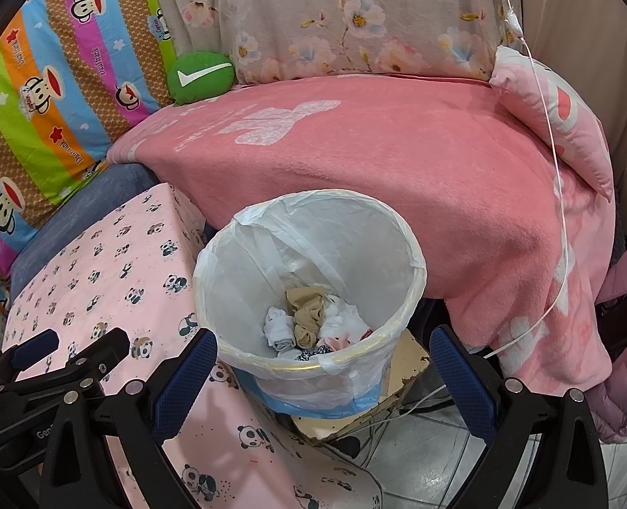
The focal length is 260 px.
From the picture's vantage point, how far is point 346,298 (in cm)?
45.7

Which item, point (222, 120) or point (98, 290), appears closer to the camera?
point (98, 290)

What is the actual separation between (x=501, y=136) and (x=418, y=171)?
234mm

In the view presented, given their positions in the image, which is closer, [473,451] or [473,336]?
[473,336]

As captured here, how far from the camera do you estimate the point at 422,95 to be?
1.709ft

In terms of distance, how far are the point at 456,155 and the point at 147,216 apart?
1.756 ft

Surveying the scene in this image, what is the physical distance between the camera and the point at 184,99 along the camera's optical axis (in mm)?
1022

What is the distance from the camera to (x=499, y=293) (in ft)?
0.929

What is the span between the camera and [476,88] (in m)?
0.560

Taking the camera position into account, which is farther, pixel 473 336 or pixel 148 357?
pixel 473 336

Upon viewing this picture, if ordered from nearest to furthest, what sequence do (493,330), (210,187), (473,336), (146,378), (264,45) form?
(146,378) → (493,330) → (473,336) → (210,187) → (264,45)

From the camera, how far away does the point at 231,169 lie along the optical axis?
0.460m

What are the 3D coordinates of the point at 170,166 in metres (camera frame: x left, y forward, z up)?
(0.371, 0.587, 0.228)

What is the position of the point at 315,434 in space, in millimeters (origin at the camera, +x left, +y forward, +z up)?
(-1, 350, -285)

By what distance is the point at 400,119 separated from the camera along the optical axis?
0.431m

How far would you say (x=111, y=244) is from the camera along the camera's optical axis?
0.389 meters

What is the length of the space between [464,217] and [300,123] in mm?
362

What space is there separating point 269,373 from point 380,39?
966 mm

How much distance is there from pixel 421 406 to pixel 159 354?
78.1 centimetres

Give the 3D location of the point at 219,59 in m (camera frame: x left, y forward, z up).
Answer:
(0.475, 0.982, 0.962)

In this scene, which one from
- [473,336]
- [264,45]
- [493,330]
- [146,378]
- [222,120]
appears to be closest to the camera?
[146,378]

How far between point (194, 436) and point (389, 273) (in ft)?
0.960

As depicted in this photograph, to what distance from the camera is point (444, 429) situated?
664 mm
